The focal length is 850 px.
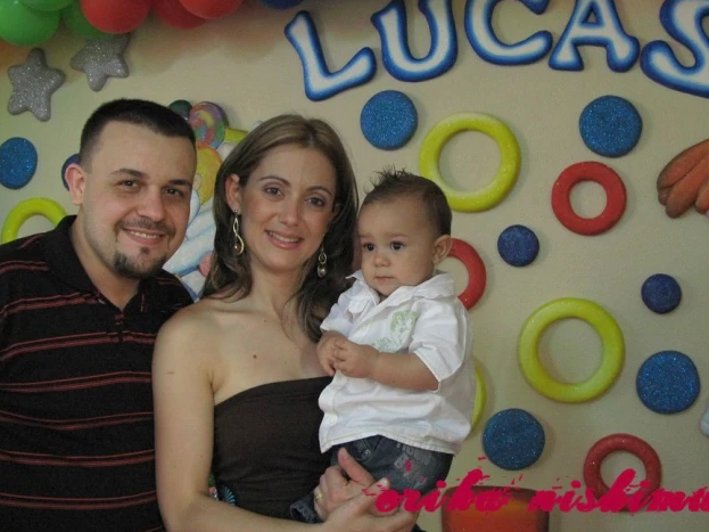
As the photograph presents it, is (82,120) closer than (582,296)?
No

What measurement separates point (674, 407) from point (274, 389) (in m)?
1.47

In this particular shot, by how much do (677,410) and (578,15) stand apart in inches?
50.9

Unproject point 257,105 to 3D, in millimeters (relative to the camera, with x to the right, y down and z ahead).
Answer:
(-362, -601, 3177)

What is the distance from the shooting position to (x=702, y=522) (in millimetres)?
2610

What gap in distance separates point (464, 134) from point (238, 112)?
0.89 m

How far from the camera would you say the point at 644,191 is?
2.68 meters

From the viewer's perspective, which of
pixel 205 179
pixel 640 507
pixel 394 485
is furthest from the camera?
pixel 205 179

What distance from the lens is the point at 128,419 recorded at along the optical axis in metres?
1.72

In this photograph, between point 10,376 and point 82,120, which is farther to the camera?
point 82,120

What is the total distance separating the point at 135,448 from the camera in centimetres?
173

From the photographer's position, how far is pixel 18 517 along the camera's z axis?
1673 mm

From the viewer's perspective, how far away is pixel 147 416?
1746 millimetres

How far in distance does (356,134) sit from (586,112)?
80cm

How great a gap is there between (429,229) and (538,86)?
1.29 metres

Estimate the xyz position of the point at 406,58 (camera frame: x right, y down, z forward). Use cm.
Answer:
(18, -71, 291)

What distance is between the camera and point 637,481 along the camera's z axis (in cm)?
264

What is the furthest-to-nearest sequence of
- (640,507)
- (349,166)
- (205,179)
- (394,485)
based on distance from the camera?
(205,179) > (640,507) > (349,166) > (394,485)

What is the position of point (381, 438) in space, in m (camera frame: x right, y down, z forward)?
(0.05, 0.32, 1.58)

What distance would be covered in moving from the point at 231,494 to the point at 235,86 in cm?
190

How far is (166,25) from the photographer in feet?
10.9

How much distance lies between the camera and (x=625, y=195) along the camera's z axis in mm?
2672

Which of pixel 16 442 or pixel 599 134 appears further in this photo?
pixel 599 134
